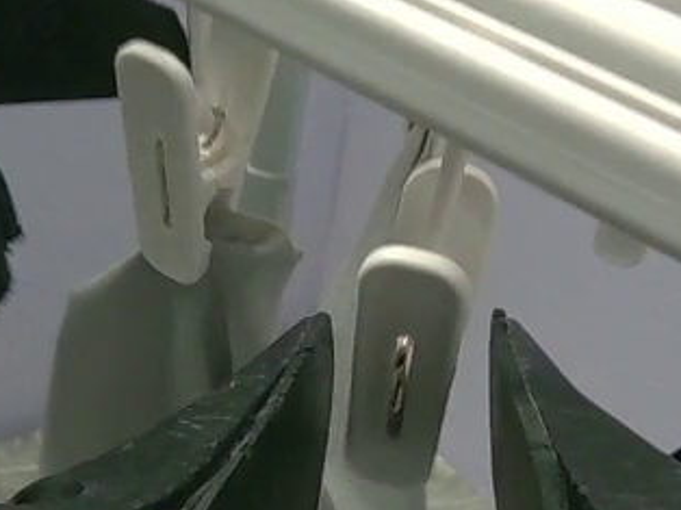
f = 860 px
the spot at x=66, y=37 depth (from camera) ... 15 centimeters
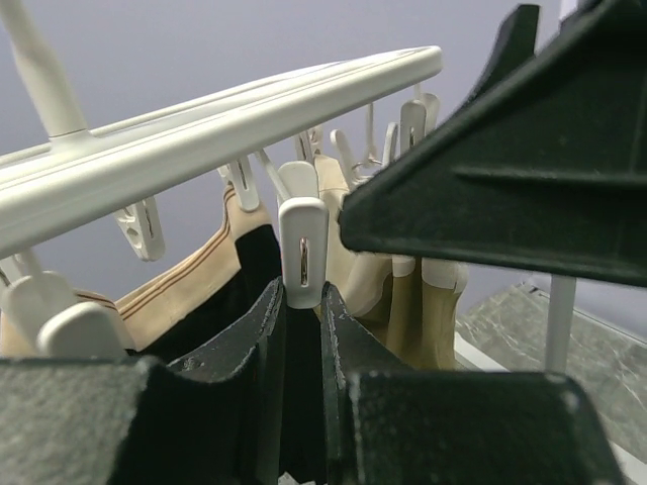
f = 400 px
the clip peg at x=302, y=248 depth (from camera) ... 12 centimeters
